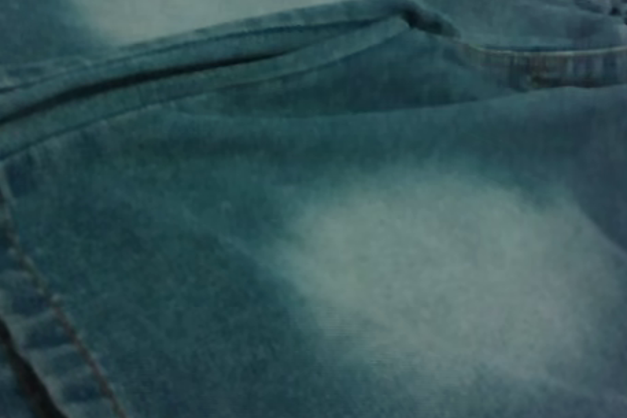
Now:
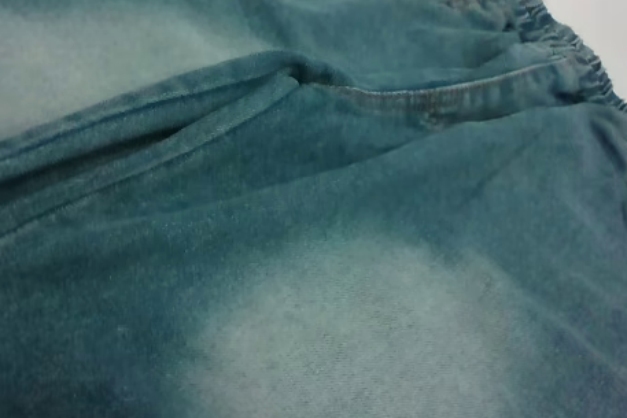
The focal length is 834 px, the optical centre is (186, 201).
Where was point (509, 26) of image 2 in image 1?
[615, 11]
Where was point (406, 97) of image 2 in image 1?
[510, 58]
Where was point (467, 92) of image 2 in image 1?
[570, 60]
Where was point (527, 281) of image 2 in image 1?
[615, 234]
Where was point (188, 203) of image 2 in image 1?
[296, 119]
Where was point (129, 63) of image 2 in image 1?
[247, 2]
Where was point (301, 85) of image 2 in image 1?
[412, 28]
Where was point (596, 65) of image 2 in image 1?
out of view
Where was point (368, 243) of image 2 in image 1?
[461, 178]
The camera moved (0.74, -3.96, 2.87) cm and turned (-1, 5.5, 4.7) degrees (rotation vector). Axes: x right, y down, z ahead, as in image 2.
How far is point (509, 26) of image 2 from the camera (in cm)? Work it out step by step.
Match in image 1: (615, 11)
Lens distortion: small
Corrected for the turn = (615, 11) rotated by (1, -5.5, -4.7) degrees = (503, -26)
Shift in y = -26 - 26 = -52 px
Pixels from centre = -26 - 201 = -227 px
Depth = (focal length · move down - pixels from centre · move ahead) / shift = (834 · (-3.96) - (-227) · 2.87) / (-52) = (-3302.64 - (-651.49)) / (-52) = -2651.15 / (-52) = 51.0 cm
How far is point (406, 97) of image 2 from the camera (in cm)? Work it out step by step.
Match in image 1: (510, 58)
Lens distortion: small
Corrected for the turn = (510, 58) rotated by (1, -5.5, -4.7) degrees = (409, 25)
Shift in y = 25 - 97 = -72 px
Pixels from centre = 25 - 201 = -176 px
Depth = (focal length · move down - pixels from centre · move ahead) / shift = (834 · (-3.96) - (-176) · 2.87) / (-72) = (-3302.64 - (-505.12)) / (-72) = -2797.52 / (-72) = 38.9 cm
